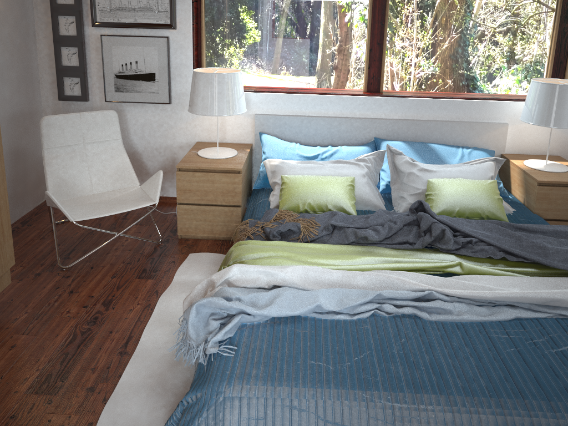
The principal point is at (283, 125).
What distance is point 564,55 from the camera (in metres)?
3.59

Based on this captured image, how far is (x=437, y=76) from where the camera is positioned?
3.67 m

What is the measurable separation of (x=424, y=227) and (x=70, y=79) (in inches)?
108

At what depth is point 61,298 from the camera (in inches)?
100

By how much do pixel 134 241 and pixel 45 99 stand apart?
139 centimetres

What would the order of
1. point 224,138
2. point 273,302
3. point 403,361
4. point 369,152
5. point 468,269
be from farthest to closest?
point 224,138, point 369,152, point 468,269, point 273,302, point 403,361

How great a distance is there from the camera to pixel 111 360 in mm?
2102

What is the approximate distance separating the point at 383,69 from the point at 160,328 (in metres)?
2.36

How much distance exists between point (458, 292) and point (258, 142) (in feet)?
6.51

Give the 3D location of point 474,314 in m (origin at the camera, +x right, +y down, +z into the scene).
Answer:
(0.78, 0.77, 1.97)

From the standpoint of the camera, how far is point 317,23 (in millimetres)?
3630

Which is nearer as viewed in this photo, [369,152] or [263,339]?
[263,339]

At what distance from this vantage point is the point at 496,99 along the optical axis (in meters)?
3.57

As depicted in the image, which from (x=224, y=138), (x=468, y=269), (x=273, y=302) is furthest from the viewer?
(x=224, y=138)

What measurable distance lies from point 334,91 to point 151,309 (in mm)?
2004

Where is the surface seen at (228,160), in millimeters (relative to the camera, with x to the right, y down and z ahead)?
(-377, 235, 3271)

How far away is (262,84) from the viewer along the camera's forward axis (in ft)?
12.3

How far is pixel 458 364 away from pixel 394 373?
24cm

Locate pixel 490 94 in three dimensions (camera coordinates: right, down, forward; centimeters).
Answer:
(157, -23, 368)

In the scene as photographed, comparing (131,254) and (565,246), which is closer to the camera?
(565,246)

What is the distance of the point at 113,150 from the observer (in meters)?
3.37

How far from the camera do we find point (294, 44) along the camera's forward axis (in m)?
3.67
